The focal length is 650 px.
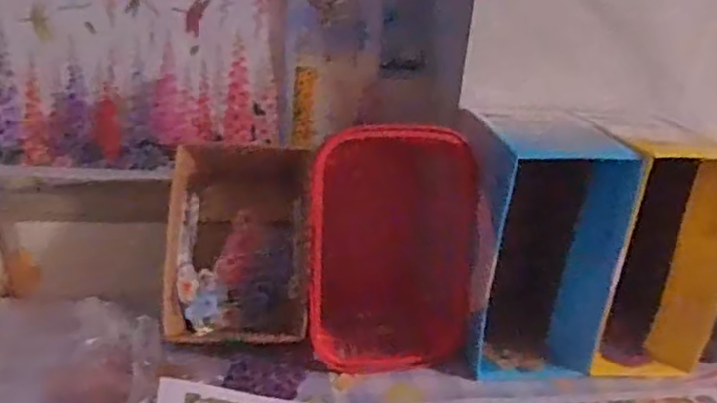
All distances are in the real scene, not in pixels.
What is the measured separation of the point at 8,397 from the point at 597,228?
1.659 feet

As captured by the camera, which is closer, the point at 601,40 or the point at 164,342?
the point at 164,342

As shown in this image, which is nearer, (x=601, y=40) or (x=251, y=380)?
(x=251, y=380)

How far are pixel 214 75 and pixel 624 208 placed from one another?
16.89 inches

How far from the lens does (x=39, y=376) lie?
1.681ft

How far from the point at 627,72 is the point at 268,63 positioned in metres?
0.39

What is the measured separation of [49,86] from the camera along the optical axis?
66.8 centimetres

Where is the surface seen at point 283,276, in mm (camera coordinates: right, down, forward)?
(-72, 72, 628)

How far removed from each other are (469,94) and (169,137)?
0.32 m

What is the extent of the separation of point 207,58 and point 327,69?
12.7 cm

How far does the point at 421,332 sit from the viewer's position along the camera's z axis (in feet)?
2.08

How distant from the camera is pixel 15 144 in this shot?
67.7 cm

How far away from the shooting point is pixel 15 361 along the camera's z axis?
523 mm

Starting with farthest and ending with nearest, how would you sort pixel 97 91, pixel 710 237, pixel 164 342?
pixel 97 91
pixel 710 237
pixel 164 342

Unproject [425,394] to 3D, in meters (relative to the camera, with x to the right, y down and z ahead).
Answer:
(0.059, 0.172, 0.578)

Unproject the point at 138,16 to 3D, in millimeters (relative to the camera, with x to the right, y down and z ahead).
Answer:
(-226, -190, 667)

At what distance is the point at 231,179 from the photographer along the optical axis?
0.62 m

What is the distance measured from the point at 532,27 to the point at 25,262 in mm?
557

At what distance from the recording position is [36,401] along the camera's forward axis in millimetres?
495

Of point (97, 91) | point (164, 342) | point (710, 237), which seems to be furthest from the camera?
point (97, 91)

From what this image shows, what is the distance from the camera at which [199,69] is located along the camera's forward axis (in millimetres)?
688

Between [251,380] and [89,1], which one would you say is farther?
[89,1]

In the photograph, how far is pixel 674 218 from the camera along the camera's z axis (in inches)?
24.43
